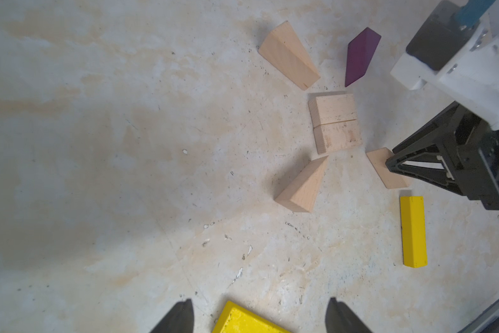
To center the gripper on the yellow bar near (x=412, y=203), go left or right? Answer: It's right for the yellow bar near (x=412, y=203).
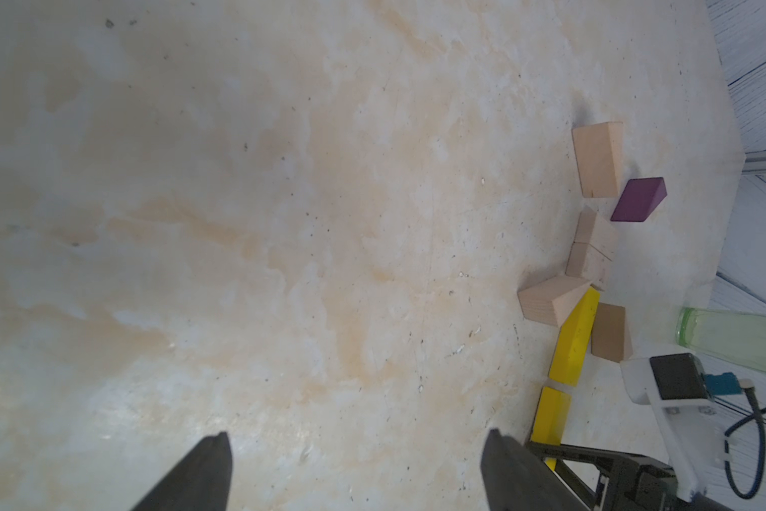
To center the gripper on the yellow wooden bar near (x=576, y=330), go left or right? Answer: It's right for the yellow wooden bar near (x=576, y=330).
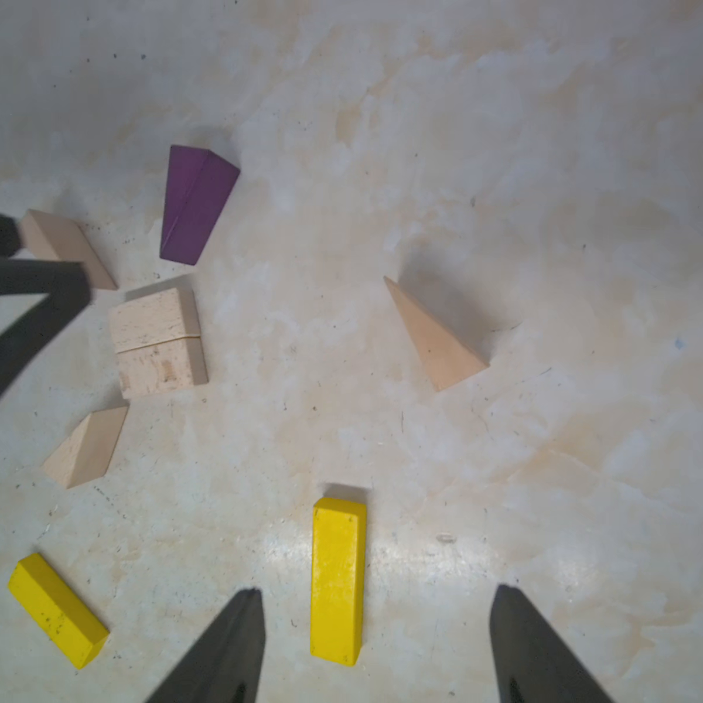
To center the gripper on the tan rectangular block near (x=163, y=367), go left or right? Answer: It's left for the tan rectangular block near (x=163, y=367).
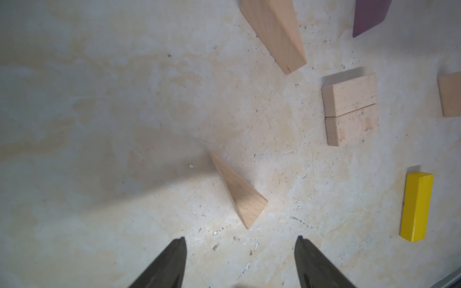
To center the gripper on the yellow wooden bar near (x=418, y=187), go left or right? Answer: It's right for the yellow wooden bar near (x=418, y=187).
